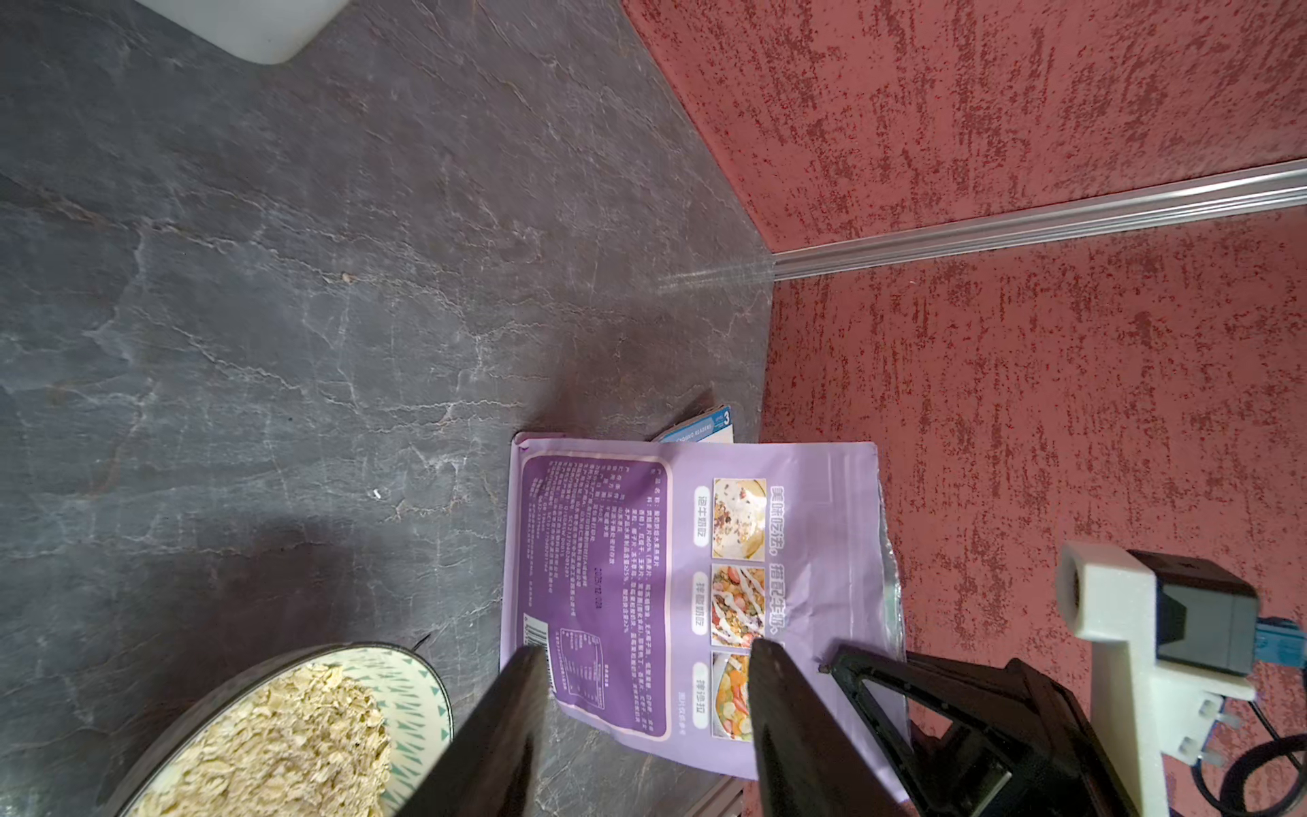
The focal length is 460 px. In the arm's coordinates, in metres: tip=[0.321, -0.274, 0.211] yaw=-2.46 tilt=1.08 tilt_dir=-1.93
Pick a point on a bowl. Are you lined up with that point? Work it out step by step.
Bowl: pixel (388, 668)
Spot straight below the gripper: (264, 530)
Offset right in the picture ≈ 0.027 m
Offset up in the picture ≈ -0.054 m
Picture right, in the arm's axes = (cos(yaw), sin(yaw)) = (cos(-2.46), sin(-2.46)) = (-0.777, -0.630)
Picture up, in the arm's axes = (-sin(yaw), cos(yaw)) = (0.630, -0.777)
Move = offset right × picture right + offset up × picture up = 0.027 × (-0.777, -0.630) + (-0.054) × (0.630, -0.777) = (-0.055, 0.025) m
Target = tip + move = (0.321, -0.274) + (-0.055, 0.025) = (0.266, -0.249) m
Distance to move = √((-0.055)² + 0.025²) = 0.060 m
Lined up (within 0.02 m)? 0.060 ≥ 0.02, so no
